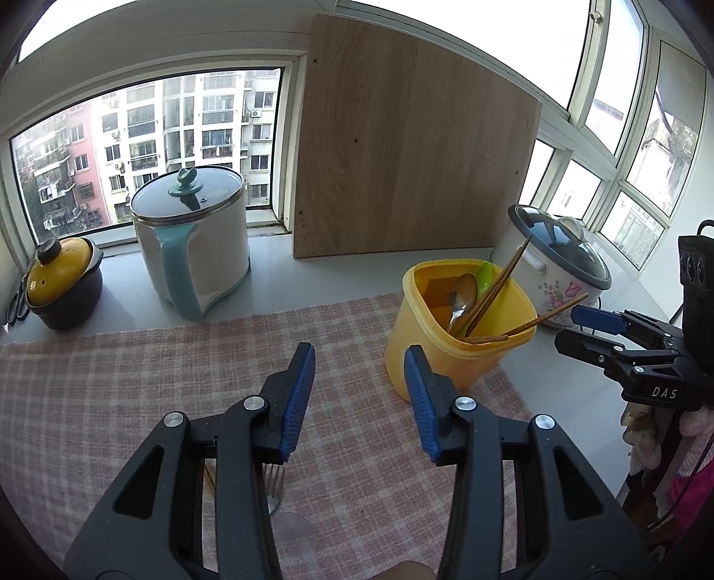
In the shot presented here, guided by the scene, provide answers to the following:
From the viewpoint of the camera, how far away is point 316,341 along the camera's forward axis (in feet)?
1.152

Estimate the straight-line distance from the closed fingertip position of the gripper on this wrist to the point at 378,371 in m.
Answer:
0.220

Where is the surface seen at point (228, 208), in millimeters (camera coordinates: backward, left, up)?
(-300, 157, 89)

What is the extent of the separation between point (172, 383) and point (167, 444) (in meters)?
0.274

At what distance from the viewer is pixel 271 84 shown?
0.368 m

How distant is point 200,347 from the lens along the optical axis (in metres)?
0.301

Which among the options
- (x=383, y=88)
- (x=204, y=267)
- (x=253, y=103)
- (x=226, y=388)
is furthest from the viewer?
(x=253, y=103)

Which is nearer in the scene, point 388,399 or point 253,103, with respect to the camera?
point 388,399

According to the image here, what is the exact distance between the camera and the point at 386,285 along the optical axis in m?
0.463

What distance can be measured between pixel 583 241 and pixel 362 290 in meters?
0.455

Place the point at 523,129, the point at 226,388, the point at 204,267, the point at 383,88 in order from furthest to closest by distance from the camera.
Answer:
the point at 523,129 > the point at 383,88 > the point at 204,267 > the point at 226,388

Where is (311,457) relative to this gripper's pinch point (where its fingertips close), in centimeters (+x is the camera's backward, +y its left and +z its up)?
(-10.8, 4.8, -14.7)

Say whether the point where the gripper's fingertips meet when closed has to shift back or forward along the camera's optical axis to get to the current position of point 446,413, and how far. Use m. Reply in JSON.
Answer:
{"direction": "back", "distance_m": 0.058}

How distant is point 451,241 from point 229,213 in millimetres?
465

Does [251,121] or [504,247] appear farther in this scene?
[504,247]

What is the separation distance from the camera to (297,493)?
0.674 ft

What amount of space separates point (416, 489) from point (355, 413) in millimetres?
114

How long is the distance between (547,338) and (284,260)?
1.699 feet

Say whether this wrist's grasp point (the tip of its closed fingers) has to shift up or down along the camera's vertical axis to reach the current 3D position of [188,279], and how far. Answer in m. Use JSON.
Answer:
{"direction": "up", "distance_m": 0.038}

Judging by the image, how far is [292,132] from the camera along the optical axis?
0.387 meters

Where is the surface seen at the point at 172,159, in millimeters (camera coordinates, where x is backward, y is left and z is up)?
(-389, 346, 227)

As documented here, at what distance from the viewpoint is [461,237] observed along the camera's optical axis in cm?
59.4

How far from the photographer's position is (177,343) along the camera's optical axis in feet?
0.970

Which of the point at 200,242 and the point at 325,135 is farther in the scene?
the point at 325,135

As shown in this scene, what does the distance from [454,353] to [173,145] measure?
1.777 feet

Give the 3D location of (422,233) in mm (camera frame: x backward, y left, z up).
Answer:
(-545, -131, 98)

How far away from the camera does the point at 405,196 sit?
48.0 cm
